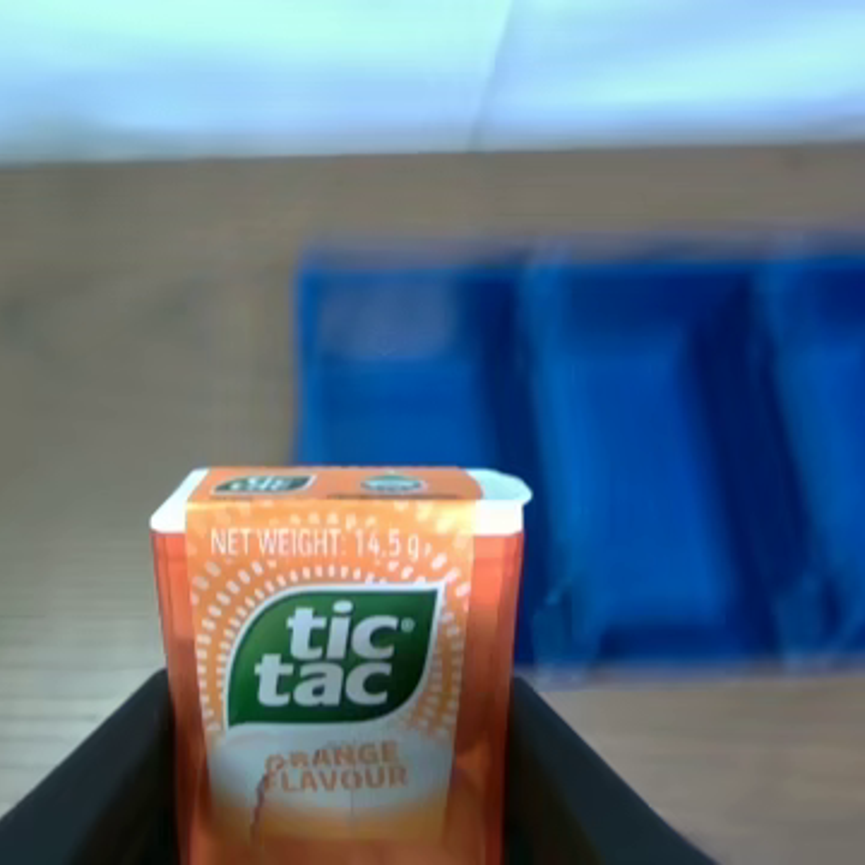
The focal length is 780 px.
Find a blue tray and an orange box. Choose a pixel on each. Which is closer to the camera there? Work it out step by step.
Blue tray: at (765, 419), depth ≈ 32.3 cm
Orange box: at (332, 568), depth ≈ 7.7 cm
Depths: 7.7 < 32.3
Closer to the camera: orange box
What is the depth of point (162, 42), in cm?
35.7
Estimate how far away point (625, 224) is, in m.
0.41
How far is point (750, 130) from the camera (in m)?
0.43
